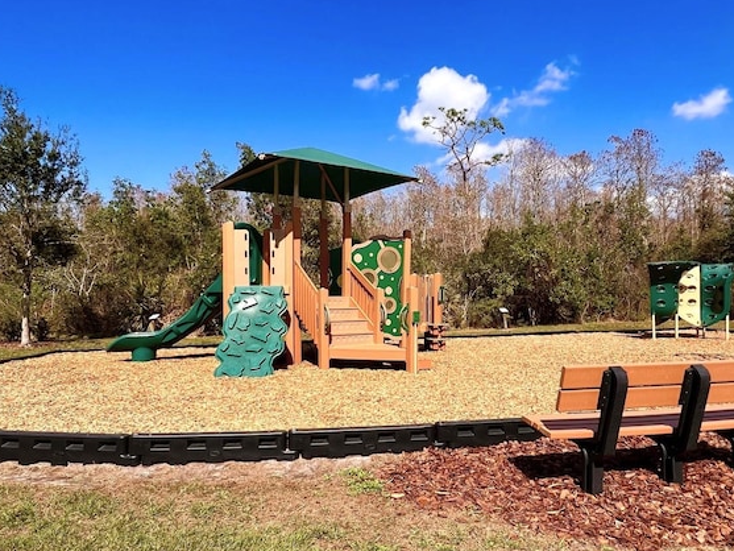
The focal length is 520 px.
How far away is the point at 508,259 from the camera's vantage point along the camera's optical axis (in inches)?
698

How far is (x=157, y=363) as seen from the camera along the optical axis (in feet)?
30.7

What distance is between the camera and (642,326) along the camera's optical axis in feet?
50.2

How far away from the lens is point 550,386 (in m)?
6.95

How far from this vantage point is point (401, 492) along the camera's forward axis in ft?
11.2

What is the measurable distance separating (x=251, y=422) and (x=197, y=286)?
1014 cm

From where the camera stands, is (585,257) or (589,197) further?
(589,197)

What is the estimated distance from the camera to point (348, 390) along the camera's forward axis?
672 cm

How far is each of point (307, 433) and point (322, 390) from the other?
2599 millimetres

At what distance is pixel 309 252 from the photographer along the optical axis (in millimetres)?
15866

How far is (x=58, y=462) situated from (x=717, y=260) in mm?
20241

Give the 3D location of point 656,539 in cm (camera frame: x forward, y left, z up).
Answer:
(269, -154, -140)

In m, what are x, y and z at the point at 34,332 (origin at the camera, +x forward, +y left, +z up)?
(14.15, 8.85, -1.54)

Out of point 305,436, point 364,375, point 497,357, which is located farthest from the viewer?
point 497,357

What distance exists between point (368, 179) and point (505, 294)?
8.75 meters

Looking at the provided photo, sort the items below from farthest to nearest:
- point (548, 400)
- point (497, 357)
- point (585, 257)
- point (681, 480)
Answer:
point (585, 257), point (497, 357), point (548, 400), point (681, 480)

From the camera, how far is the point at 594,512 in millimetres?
3019

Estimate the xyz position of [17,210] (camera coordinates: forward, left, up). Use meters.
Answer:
(12.24, 8.01, 1.49)

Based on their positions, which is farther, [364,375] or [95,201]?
[95,201]

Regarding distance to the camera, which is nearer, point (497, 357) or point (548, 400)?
point (548, 400)

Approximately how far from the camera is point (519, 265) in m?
17.7

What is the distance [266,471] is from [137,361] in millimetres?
6578

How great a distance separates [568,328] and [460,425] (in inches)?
469
